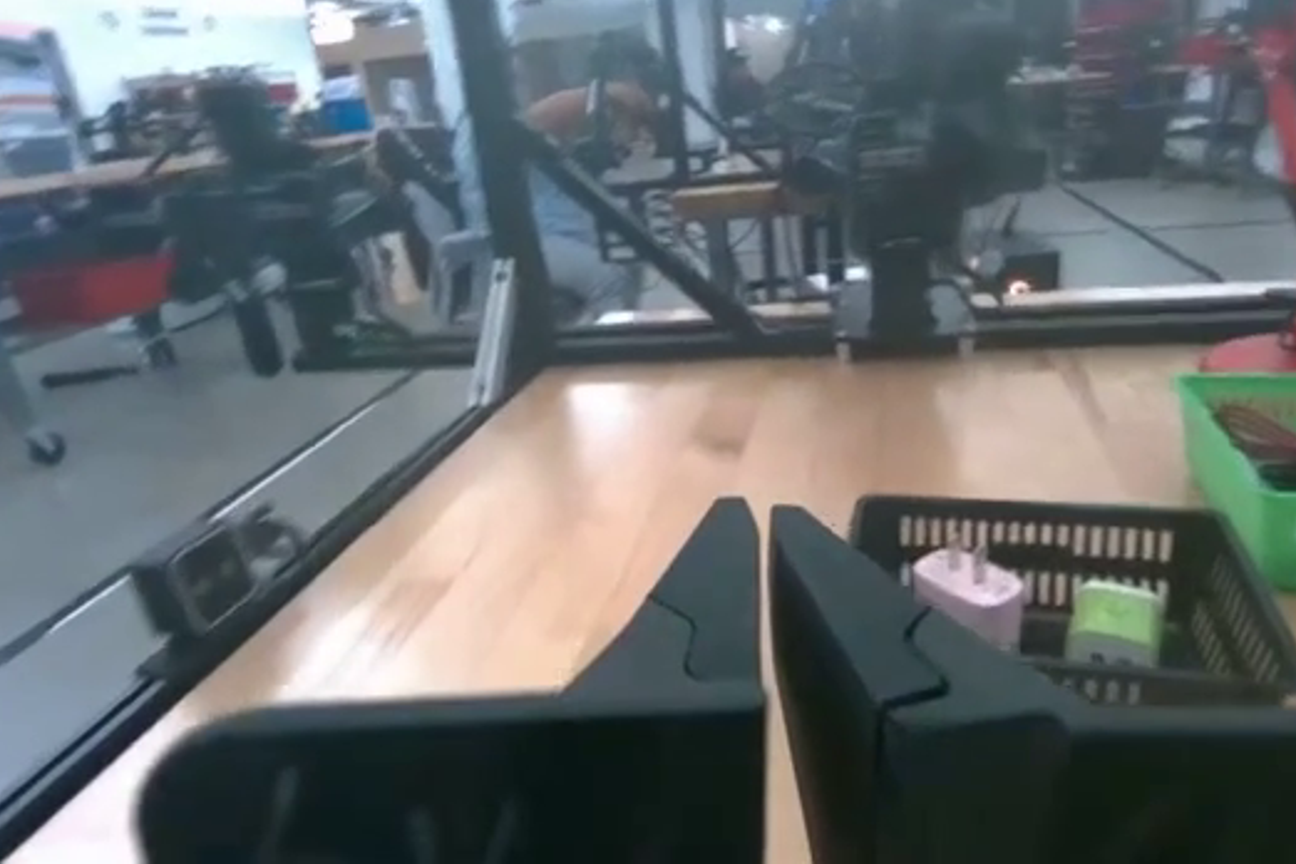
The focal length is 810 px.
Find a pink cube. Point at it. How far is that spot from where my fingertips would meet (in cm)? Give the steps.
Where the fingertips would meet: at (788, 554), depth ≈ 10.9 cm
Pink cube: at (967, 594), depth ≈ 32.3 cm
Forward = object depth − fingertip depth = 32.3 − 10.9 = 21.4 cm
Right of the fingertips ≈ 9.2 cm
Down from the fingertips ≈ 5.3 cm
Distance = √(forward² + right² + down²) = √(21.4² + 9.2² + 5.3²) = 23.9 cm
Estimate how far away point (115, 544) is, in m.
2.132
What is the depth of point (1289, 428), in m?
0.429
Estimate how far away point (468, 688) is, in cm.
36.7
